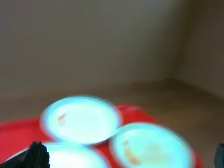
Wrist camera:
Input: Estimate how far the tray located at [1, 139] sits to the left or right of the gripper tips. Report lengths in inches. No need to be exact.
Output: Should be 10 inches to the left.
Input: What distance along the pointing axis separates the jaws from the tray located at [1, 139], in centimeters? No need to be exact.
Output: Looks like 19 centimeters.
